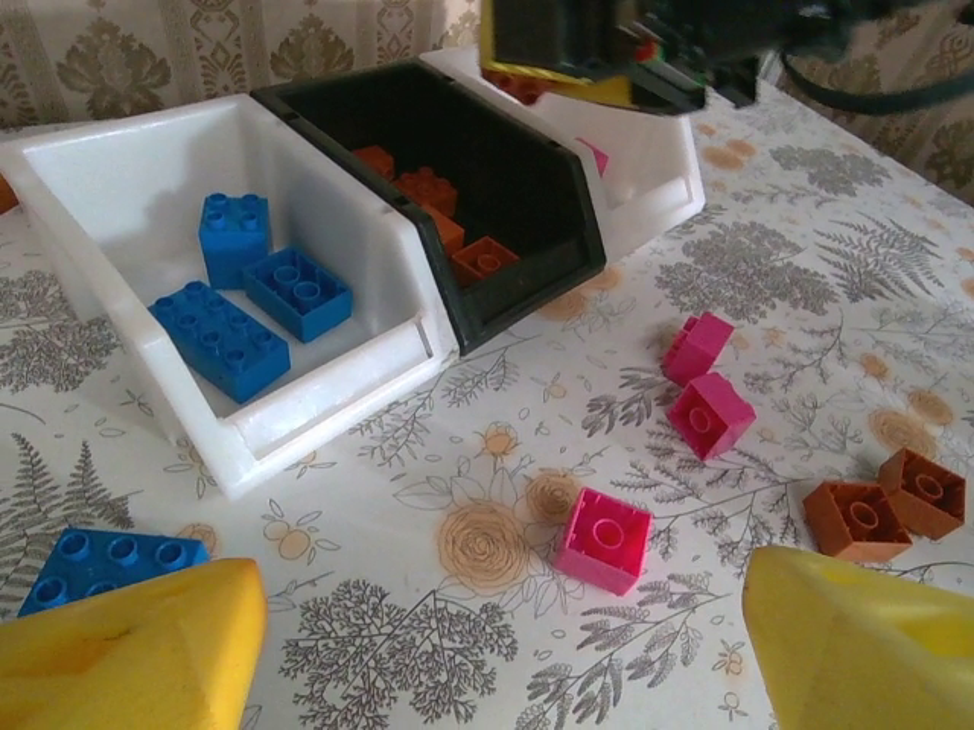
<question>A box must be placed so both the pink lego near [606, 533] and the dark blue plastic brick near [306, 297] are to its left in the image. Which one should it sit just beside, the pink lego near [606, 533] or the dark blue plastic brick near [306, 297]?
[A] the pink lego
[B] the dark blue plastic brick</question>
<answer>[A]</answer>
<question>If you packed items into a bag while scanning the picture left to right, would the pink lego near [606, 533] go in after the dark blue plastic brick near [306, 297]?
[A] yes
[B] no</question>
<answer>[A]</answer>
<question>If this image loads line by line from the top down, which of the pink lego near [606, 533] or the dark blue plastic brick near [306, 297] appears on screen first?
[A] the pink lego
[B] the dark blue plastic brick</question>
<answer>[B]</answer>
